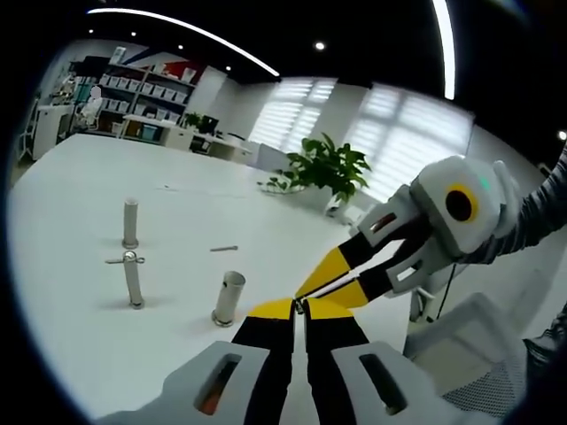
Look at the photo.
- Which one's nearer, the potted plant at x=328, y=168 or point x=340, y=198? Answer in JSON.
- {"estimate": "potted plant at x=328, y=168"}
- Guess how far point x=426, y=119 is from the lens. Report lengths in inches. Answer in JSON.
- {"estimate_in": 73.3}
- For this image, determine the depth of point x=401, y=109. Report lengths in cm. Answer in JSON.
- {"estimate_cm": 208.6}
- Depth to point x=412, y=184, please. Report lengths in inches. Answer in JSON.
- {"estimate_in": 5.3}
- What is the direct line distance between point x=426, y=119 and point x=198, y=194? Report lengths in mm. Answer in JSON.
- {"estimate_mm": 2801}
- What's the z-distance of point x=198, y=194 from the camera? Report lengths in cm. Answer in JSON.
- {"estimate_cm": 45.1}
